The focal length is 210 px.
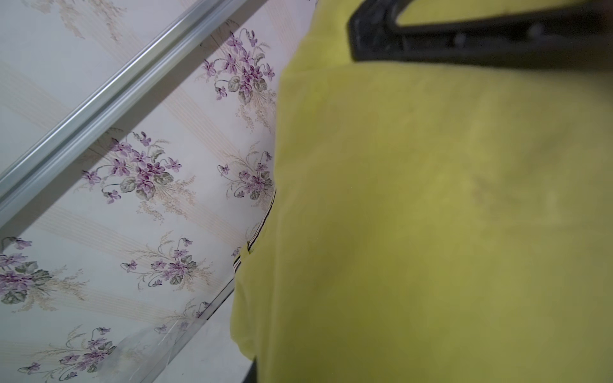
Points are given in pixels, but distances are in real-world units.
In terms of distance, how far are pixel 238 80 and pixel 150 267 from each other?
0.34m

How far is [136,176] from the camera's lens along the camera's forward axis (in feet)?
1.04

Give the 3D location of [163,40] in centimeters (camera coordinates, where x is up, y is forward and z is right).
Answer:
(16.3, 25.0, -16.3)

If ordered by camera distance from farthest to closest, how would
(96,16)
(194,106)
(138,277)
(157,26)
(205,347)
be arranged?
(205,347), (138,277), (194,106), (157,26), (96,16)

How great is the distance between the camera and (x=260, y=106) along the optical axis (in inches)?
15.23

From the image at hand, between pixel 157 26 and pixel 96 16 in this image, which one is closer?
pixel 96 16

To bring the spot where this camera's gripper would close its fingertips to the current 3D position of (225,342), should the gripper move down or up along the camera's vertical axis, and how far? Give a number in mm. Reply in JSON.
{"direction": "down", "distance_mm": 246}

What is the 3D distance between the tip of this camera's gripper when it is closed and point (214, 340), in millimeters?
477

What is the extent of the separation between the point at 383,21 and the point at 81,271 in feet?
1.54

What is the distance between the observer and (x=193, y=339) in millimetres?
481

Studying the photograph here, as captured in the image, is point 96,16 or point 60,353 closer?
point 96,16

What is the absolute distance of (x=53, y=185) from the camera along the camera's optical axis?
0.27 metres

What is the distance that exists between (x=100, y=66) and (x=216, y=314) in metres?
0.47

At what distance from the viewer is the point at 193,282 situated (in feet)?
1.46

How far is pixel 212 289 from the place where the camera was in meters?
0.48

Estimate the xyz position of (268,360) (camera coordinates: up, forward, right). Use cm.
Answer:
(-4.7, 6.3, -1.0)

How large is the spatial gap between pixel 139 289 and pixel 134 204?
0.525 ft

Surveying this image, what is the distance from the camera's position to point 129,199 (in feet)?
1.06

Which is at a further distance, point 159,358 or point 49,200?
point 159,358

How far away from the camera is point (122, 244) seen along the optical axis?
341 millimetres

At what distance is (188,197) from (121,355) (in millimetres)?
326

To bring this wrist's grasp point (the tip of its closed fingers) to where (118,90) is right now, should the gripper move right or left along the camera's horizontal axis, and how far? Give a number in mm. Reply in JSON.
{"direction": "left", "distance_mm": 201}

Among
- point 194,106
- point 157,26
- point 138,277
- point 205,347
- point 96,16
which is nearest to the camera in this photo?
point 96,16

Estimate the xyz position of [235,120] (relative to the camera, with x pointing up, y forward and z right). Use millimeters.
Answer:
(111, 370, -117)

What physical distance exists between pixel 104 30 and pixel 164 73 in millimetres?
77

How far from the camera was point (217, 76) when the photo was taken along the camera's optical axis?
0.33 meters

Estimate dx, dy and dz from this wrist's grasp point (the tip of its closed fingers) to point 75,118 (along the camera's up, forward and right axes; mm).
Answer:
(119, 127, -237)
